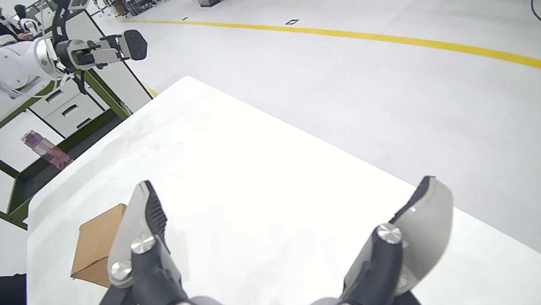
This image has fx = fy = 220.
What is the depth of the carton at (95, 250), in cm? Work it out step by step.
Actual size ≈ 9.5 cm
Edges: (88, 281), (104, 212)
Size in pixels = √((104 - 88)² + (281 - 212)²) = 71 px
Depth = focal length · actual size / size in pixels = 220 · 9.5 / 71 = 29.4 cm
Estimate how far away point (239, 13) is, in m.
2.88
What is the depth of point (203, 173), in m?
0.42
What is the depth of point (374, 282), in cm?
6.5
